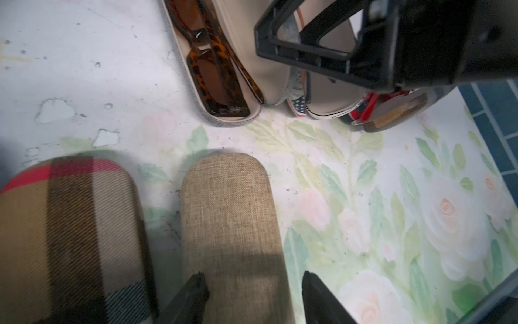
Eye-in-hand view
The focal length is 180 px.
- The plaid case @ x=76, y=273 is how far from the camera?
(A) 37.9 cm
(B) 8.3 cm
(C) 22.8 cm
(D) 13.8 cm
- B
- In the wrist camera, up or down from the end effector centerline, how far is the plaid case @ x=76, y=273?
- Up 1.2 cm.
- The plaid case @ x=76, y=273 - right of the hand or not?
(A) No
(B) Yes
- A
